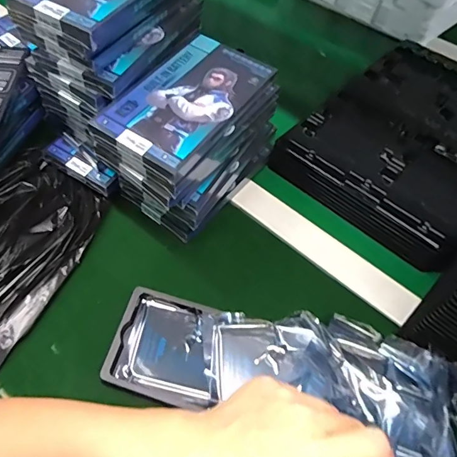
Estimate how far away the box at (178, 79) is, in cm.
39.8
